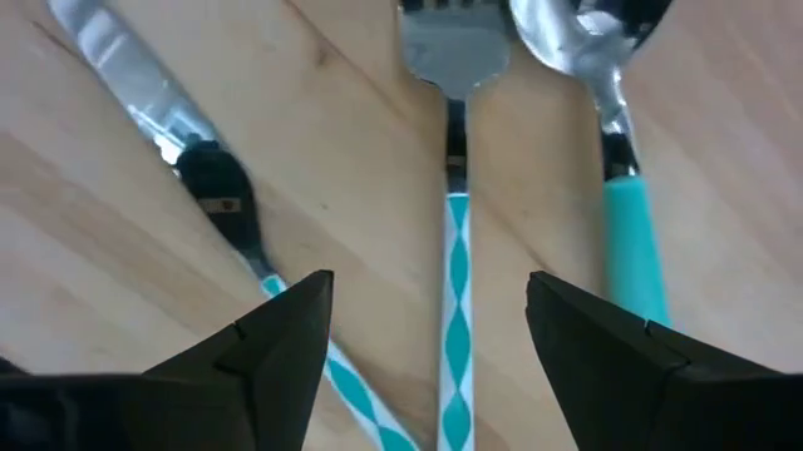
How far is the fingertip position from the fork located at (x=454, y=251)? Use inches.
=> about 1.0 in
Gripper aimed at the spoon located at (x=615, y=138), within 1.2 in? Answer yes or no.
=> no
On which side, left or right, of the fingers is the knife located at (x=188, y=138)?
=> left
tcp to the knife located at (x=188, y=138) along the approach axis, how far
Use inches.
=> about 1.3 in
camera to the spoon located at (x=615, y=138) distance pls
Use inches.
=> about 4.5 in
Operator here: in the gripper camera, should I jog up or down to aim at the knife located at (x=188, y=138)?
=> up
